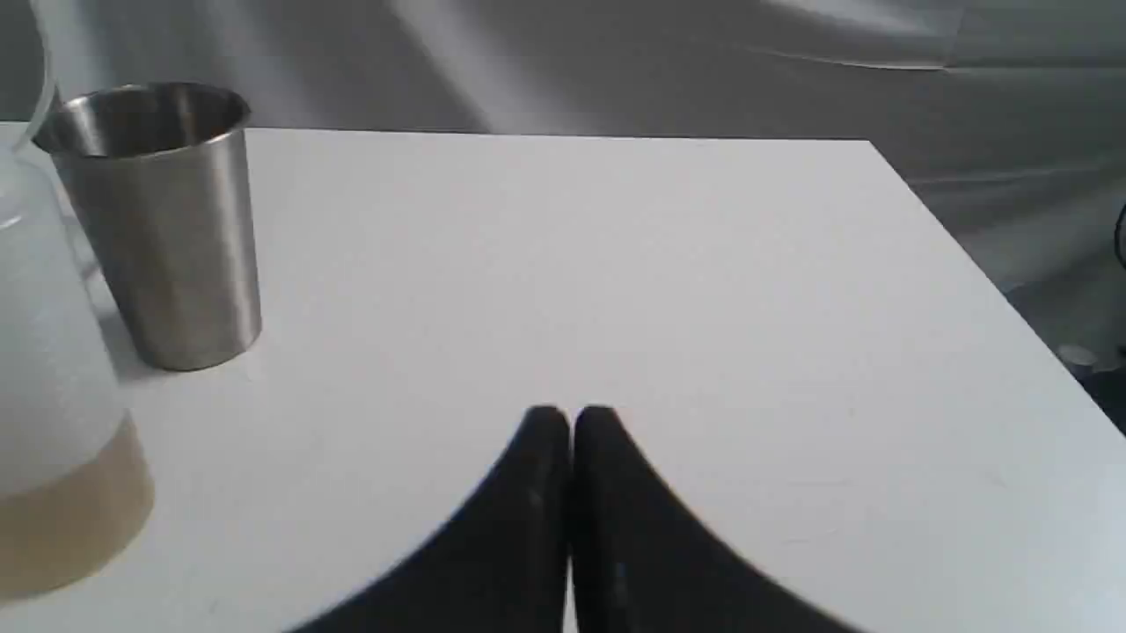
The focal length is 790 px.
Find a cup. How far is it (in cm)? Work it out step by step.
Pixel: (163, 224)
Endpoints: (139, 84), (155, 367)
Span in the image = sqrt((155 - 139)^2 + (367 - 84)^2) = 283 px
Real span: about 13.8 cm
Distance from the camera = focal length * real span / span in the image = 790 * 13.8 / 283 = 38.5 cm
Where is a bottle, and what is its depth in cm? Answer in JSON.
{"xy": [52, 396], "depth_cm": 26.6}
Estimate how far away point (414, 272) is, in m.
0.493
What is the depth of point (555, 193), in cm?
60.8
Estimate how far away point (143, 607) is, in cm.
28.6
